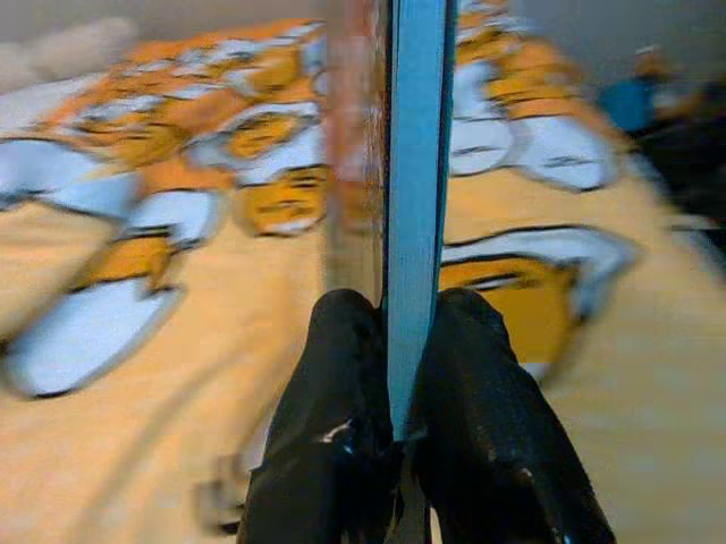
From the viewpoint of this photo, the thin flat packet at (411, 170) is 6.8 cm away.
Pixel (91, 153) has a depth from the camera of 54.9 cm.
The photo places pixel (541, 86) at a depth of 53.6 cm.
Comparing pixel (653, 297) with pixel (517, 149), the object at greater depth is pixel (517, 149).
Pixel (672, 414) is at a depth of 23.2 cm.
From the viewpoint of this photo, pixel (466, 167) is 41.7 cm away.
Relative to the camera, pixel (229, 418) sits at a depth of 26.8 cm.
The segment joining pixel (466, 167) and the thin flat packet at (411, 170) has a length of 36.8 cm.
